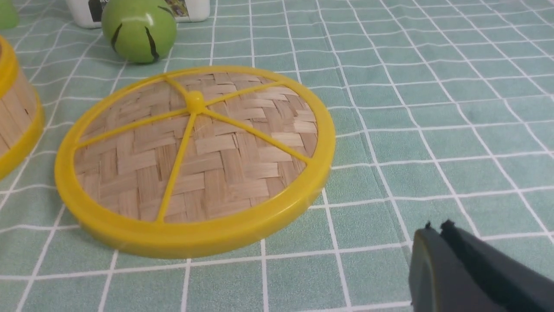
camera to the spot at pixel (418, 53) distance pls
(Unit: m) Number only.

0.439

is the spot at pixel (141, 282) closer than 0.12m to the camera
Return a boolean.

false

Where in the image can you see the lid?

(194, 160)

